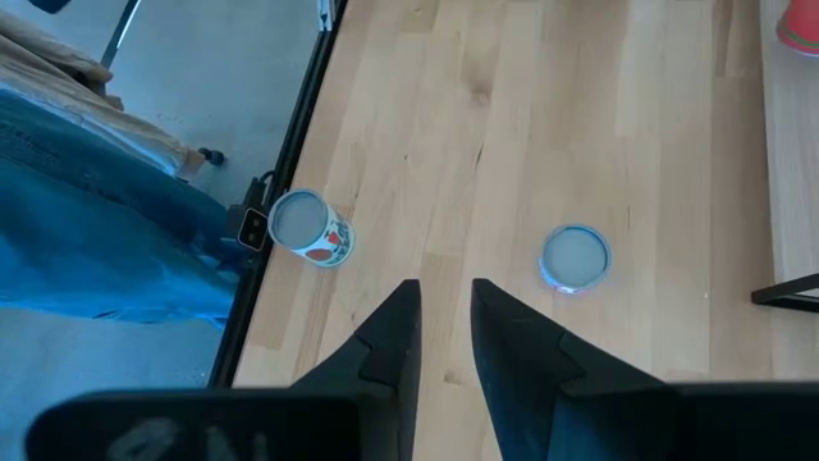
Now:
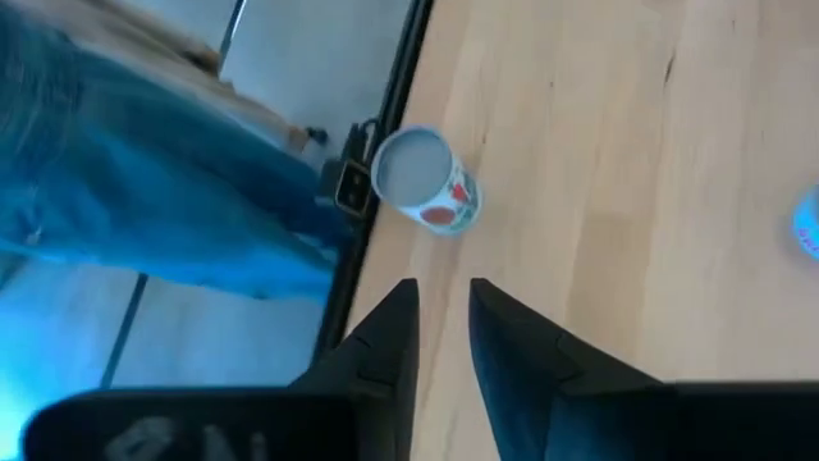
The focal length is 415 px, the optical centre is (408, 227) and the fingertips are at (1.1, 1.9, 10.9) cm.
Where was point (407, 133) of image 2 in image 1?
[296, 194]
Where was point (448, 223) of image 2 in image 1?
[327, 259]
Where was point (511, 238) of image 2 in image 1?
[373, 271]
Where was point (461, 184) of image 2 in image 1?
[335, 232]
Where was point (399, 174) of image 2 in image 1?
[289, 225]
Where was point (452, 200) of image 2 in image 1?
[329, 243]
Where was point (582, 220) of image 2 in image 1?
[421, 259]
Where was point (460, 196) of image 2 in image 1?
[334, 240]
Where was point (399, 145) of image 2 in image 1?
[290, 203]
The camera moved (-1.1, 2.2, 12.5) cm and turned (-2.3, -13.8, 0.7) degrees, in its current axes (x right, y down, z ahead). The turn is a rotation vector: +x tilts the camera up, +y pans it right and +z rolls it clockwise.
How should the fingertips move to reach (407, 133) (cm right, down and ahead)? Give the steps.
Same point in image 1: (296, 194)
Lens distortion: small
With the camera's turn undone = (296, 194) rotated by (2.3, 13.8, -0.7) degrees = (398, 179)
Disparity in y = 179 - 133 = 46 px
Pixels from centre = 179 - 227 = -48 px
Depth = (focal length * move down - pixels from centre * move ahead) / disparity = (415 * 2.2 - (-48) * 12.5) / 46 = (913 - (-600)) / 46 = 1513 / 46 = 32.9 cm
Right of the camera = (x - centre x) * depth / focal length = (407 - 408) * 32.9 / 415 = -0.1 cm
Down from the camera = (y - centre y) * depth / focal length = (133 - 227) * 32.9 / 415 = -7.5 cm
Offset = (right, down, depth) - fingertips = (-0.1, -7.5, 32.9) - (1.1, 1.9, 10.9) = (-1.2, -9.4, 22.0) cm
Between the fingers? no
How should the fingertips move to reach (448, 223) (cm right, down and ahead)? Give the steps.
Same point in image 1: (327, 259)
Lens distortion: small
With the camera's turn undone = (327, 259) rotated by (2.3, 13.8, -0.7) degrees = (428, 242)
Disparity in x = 428 - 448 = -20 px
Pixels from centre = 428 - 408 = 20 px
Depth = (focal length * move right - pixels from centre * move ahead) / disparity = (415 * (-1.1) - 20 * 12.5) / (-20) = (-456.5 - 250) / (-20) = -706.5 / (-20) = 35.3 cm
Right of the camera = (x - centre x) * depth / focal length = (448 - 408) * 35.3 / 415 = 3.4 cm
Down from the camera = (y - centre y) * depth / focal length = (223 - 227) * 35.3 / 415 = -0.3 cm
Offset = (right, down, depth) - fingertips = (3.4, -0.3, 35.3) - (1.1, 1.9, 10.9) = (2.3, -2.2, 24.4) cm
Between the fingers? no
